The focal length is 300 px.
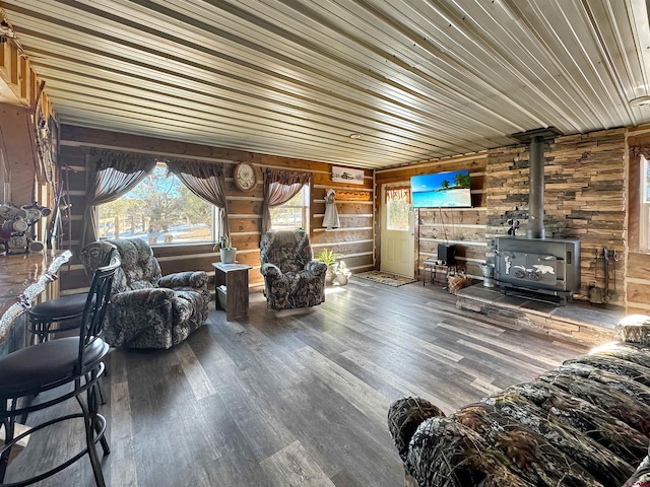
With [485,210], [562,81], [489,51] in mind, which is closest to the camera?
[489,51]

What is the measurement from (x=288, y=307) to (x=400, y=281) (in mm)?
2784

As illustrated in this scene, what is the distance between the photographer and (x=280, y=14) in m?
1.69

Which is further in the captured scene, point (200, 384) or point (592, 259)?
point (592, 259)

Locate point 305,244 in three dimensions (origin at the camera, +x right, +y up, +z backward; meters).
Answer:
(-0.31, -0.01, -4.70)

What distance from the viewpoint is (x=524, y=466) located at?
826mm

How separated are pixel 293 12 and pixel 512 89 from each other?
6.79ft

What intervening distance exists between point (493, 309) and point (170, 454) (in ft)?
12.6

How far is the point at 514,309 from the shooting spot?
3730mm

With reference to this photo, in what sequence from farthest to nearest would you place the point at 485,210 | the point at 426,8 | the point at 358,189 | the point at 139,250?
the point at 358,189, the point at 485,210, the point at 139,250, the point at 426,8

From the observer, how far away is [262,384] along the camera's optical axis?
7.78 ft

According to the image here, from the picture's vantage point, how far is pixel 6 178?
7.53 feet

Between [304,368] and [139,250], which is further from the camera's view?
[139,250]

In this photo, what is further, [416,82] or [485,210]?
[485,210]

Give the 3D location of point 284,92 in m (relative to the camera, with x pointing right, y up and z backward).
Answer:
(-0.37, 1.38, -2.73)

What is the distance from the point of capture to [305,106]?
3045mm

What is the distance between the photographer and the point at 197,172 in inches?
173

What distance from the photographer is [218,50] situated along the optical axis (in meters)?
2.05

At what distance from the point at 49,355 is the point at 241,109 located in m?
2.60

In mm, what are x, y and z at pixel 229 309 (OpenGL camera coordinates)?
(-1215, -842, -3766)

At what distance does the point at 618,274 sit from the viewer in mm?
3752

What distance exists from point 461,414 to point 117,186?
444cm

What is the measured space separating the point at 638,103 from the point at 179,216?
215 inches
